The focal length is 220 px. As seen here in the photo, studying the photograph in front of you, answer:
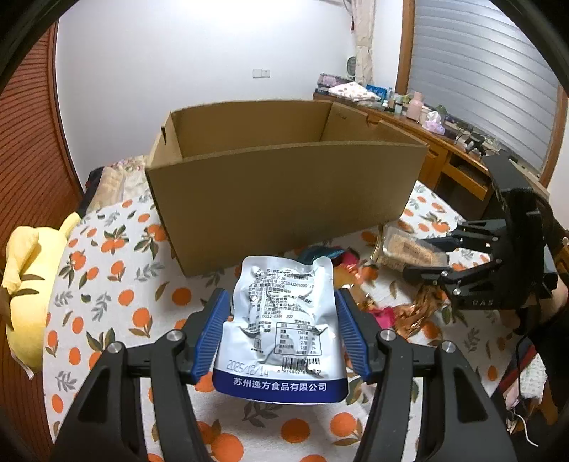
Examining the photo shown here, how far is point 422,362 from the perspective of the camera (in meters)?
0.060

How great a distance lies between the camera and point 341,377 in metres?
0.082

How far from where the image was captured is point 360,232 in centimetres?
27.2

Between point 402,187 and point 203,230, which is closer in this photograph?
point 203,230

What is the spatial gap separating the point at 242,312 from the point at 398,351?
7.8 cm

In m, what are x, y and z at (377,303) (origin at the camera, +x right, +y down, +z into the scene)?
(0.094, 0.068, 0.197)

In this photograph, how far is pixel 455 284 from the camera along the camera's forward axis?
14.9cm

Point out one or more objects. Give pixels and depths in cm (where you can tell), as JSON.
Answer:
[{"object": "yellow plush toy", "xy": [32, 284]}, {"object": "open cardboard box", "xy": [285, 188], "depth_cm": 17.7}, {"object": "wooden desk", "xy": [437, 142], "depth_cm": 99.5}]

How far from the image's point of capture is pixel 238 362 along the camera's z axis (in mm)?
87

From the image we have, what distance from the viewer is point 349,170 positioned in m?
0.190

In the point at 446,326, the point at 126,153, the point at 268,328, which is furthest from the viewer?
the point at 126,153

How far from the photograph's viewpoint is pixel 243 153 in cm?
14.0

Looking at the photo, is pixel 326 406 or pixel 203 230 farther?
pixel 203 230

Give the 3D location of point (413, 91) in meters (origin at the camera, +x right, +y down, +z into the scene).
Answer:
(1.147, -1.272, 1.346)

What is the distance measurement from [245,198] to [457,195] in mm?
1663

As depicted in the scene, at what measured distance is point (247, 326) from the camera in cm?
10.1

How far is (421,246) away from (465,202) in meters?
1.487

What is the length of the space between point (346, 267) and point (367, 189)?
3.45 inches
